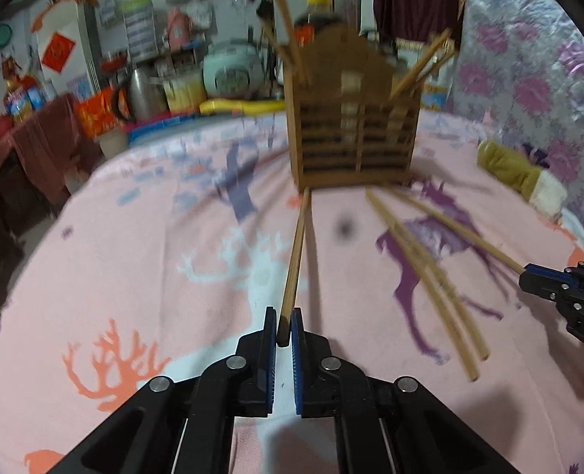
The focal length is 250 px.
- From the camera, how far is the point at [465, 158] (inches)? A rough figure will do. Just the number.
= 15
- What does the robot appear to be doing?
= Picking up wooden sticks, probably to put in the holder
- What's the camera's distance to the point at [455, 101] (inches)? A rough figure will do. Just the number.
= 23
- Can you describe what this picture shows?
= A black gripper reaches over a table with a butterfly-patterned cloth, where several thin wooden sticks lie near a brown wooden holder with more sticks in it.
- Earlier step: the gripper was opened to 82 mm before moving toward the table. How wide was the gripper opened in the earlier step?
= 82 mm
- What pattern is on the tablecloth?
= Butterflies
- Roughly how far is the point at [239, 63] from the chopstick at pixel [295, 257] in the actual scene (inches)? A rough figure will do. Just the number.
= 31
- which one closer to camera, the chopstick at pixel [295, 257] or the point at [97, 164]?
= chopstick at pixel [295, 257]
